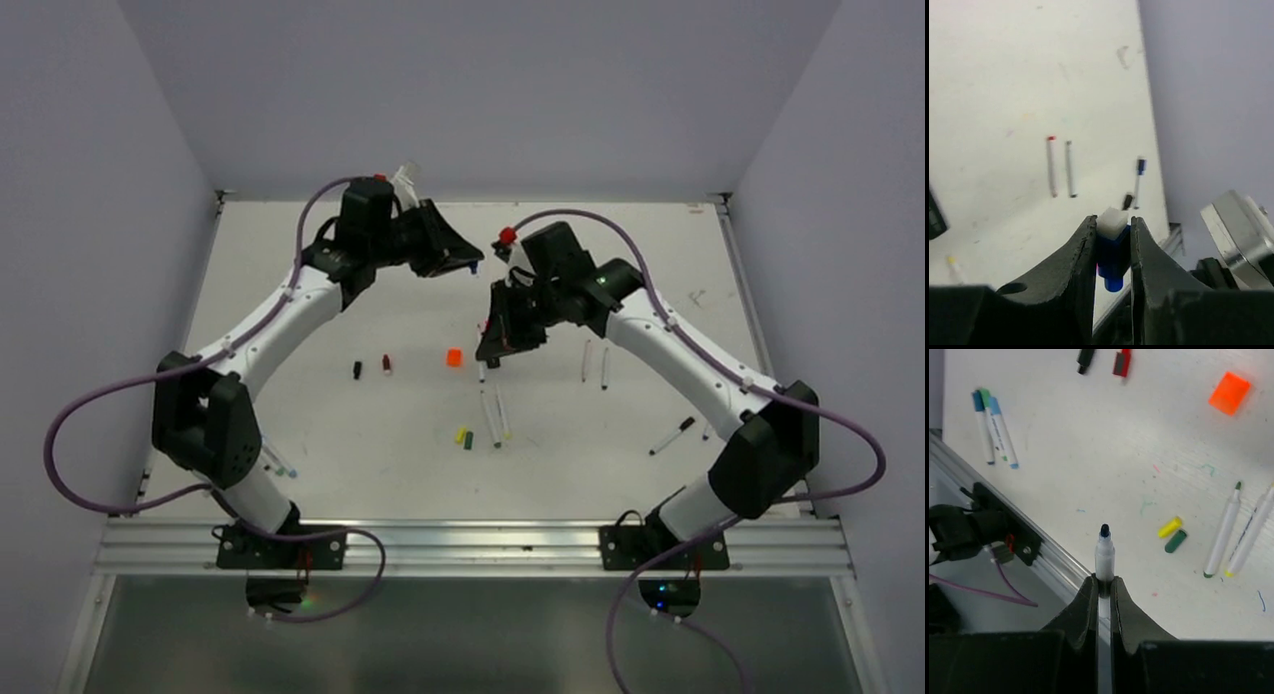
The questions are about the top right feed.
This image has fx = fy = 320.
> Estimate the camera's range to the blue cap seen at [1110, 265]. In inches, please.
Its depth is about 5.2 inches.
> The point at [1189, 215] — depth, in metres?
0.800 metres.
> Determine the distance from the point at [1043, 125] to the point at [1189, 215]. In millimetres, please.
Just about 496 millimetres.
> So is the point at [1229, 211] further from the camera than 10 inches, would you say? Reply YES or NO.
NO
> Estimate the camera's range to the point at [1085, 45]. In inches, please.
Maybe 20.5 inches.
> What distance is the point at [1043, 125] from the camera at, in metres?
Somewhere near 0.454 metres.
